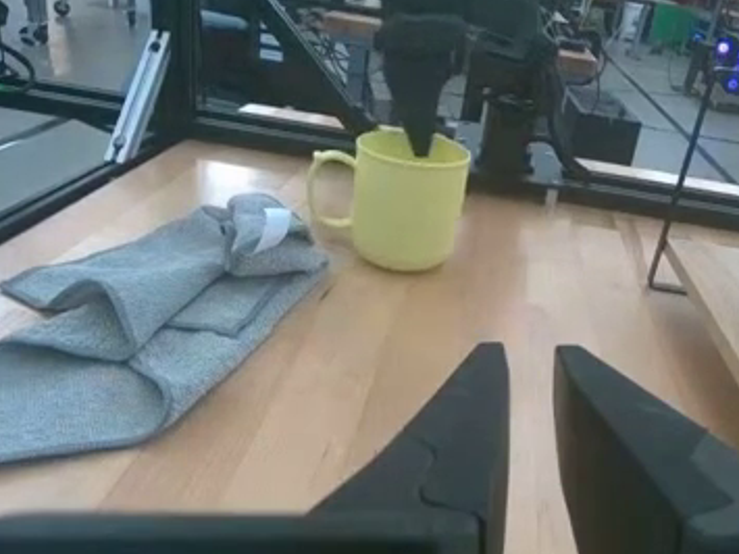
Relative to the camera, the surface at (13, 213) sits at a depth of 54.1 cm.
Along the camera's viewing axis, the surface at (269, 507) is 30.7 cm out.
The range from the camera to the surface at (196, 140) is 75.3 cm.
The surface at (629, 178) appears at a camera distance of 71.7 cm.
